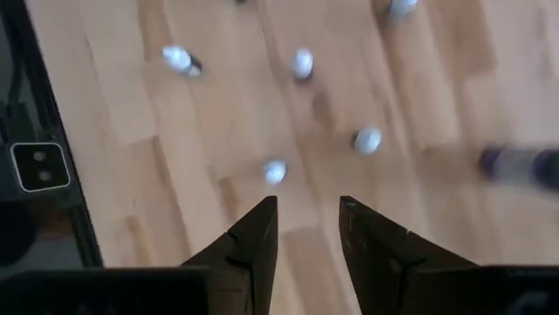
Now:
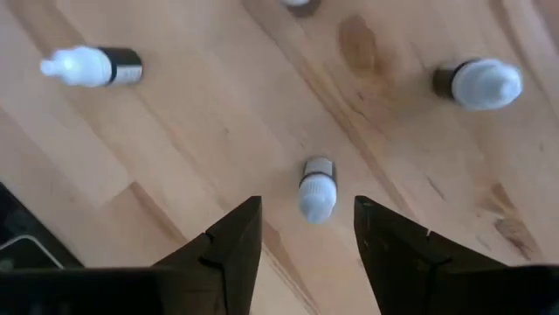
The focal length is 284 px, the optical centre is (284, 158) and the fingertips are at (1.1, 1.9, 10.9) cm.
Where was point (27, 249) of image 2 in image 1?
[55, 154]
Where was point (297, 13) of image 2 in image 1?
[298, 82]
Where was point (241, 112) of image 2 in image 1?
[246, 118]
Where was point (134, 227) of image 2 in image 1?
[140, 169]
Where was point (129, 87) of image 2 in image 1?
[186, 79]
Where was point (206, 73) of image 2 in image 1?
[236, 90]
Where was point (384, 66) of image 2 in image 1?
[330, 123]
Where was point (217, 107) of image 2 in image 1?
[233, 110]
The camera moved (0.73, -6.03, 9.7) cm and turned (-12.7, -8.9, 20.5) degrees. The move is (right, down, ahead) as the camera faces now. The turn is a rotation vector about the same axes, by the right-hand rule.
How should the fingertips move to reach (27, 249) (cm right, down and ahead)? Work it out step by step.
Match in image 1: (55, 154)
Lens distortion: small
Without the rotation = (55, 154) rotated by (12.7, 8.9, -20.5) degrees = (121, 161)
Disparity in x = 121 - 27 = 94 px
Pixels from centre = 121 - 284 = -163 px
Depth = (focal length * move right - pixels from centre * move ahead) / disparity = (284 * 0.73 - (-163) * 9.7) / 94 = (207.32 - (-1581.1)) / 94 = 1788.42 / 94 = 19.0 cm
Right of the camera ≈ -17.4 cm
Down from the camera ≈ 6.2 cm
From the fingertips = (right, down, depth) - fingertips = (-17.4, 6.2, 19.0) - (1.1, 1.9, 10.9) = (-18.5, 4.3, 8.1) cm
Would the fingertips close on that exact spot? no
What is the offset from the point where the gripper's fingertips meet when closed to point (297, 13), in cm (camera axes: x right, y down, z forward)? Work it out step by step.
Match in image 1: (298, 82)
Lens distortion: small, but the parallax is too slight for a reliable depth
Estimated depth ≈ 13.5 cm
Right of the camera = (x - centre x) * depth / focal length = (297 - 284) * 13.5 / 284 = 0.6 cm
Down from the camera = (y - centre y) * depth / focal length = (13 - 158) * 13.5 / 284 = -6.9 cm
From the fingertips = (right, down, depth) - fingertips = (0.6, -6.9, 13.5) - (1.1, 1.9, 10.9) = (-0.5, -8.8, 2.6) cm
Would the fingertips close on that exact spot? no
